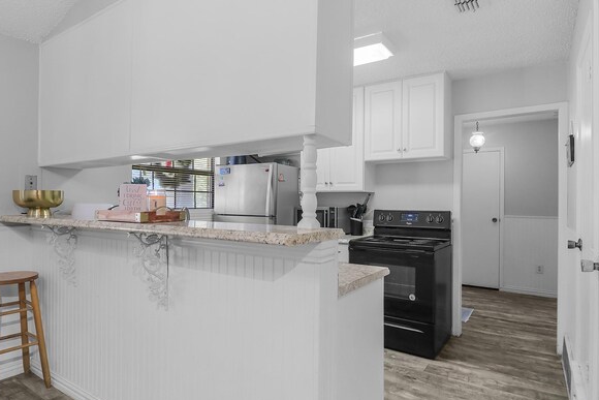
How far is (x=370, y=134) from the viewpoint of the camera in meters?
3.57

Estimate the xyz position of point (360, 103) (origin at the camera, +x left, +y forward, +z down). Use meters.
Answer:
(-0.63, 3.63, -0.98)

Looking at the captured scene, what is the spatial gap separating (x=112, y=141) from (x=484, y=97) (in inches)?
124

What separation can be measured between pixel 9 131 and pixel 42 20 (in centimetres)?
78

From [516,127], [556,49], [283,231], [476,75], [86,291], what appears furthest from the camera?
[516,127]

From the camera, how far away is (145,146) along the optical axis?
1.76m

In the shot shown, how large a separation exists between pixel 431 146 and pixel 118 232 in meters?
2.63

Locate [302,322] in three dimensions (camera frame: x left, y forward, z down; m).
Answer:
(-0.01, 1.27, 0.44)

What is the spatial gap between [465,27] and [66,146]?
2.76m

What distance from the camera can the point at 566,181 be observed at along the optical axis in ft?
9.60

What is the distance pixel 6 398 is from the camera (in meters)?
2.20

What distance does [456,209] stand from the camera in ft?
11.2

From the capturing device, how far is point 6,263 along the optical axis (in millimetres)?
2479

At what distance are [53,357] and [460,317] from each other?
3.36 m

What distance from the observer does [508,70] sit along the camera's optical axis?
10.5ft

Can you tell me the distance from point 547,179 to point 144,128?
5.23 metres

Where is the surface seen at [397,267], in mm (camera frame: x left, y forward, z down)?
(-840, 3033, 578)

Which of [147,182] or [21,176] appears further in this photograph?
[147,182]

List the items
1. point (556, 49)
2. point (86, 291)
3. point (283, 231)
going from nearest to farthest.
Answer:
point (283, 231) < point (86, 291) < point (556, 49)

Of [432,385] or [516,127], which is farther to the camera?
[516,127]

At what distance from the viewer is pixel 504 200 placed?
518 cm

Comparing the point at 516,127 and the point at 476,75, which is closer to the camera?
the point at 476,75

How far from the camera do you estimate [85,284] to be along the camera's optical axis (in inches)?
86.0
